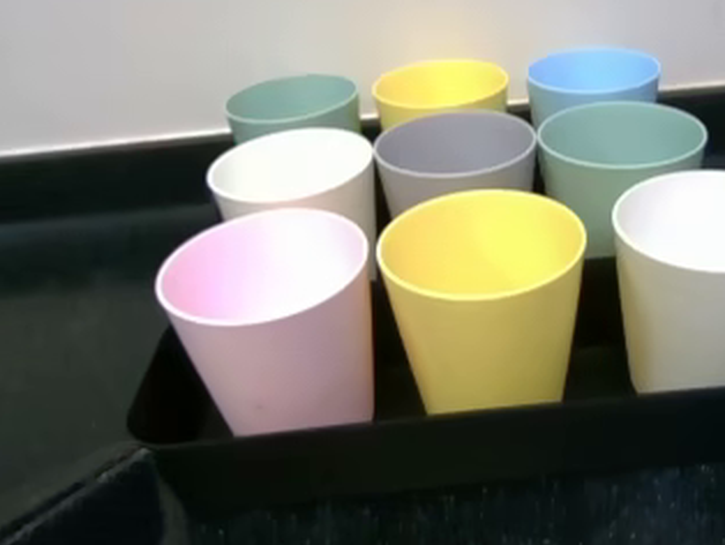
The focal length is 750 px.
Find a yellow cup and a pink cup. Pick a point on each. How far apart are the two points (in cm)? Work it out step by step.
Yellow cup: at (486, 301), depth ≈ 23.2 cm
Pink cup: at (273, 319), depth ≈ 23.4 cm
Gap in the image plane ≈ 6.7 cm
Depth gap = 23.4 - 23.2 = 0.2 cm
Straight-line distance = sqrt(gap in the image plane^2 + depth gap^2) = sqrt(6.7^2 + 0.2^2) = 6.7 cm
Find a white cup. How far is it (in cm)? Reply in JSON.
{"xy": [721, 275], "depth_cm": 24.3}
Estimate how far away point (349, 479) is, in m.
0.276
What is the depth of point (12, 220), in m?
0.476
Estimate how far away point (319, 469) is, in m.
0.270
